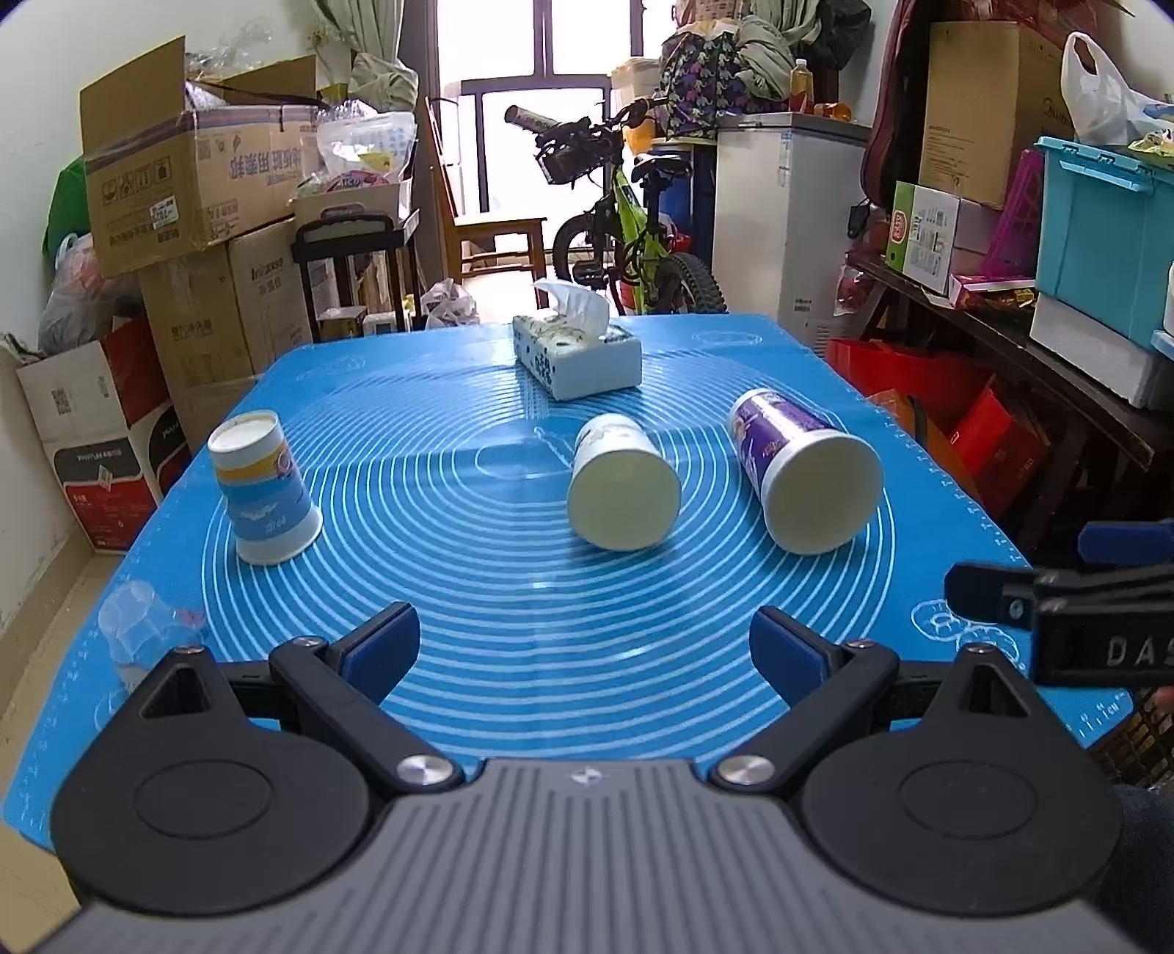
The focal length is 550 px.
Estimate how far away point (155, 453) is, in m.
0.83
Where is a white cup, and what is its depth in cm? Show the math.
Pixel: (621, 483)
Opposite edges: (572, 475), (681, 493)
Size in the image = sqrt((681 - 572)**2 + (493 - 475)**2) = 110 px
True size ~ 6.4 cm
Depth = focal length * true size / size in the image = 550 * 6.4 / 110 = 32.0 cm
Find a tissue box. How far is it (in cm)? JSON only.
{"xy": [577, 352], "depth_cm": 47.5}
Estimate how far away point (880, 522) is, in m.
0.34
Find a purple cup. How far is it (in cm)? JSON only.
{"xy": [803, 470], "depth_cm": 29.1}
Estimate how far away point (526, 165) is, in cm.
270.6
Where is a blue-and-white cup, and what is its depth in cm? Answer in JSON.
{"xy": [263, 489], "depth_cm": 29.6}
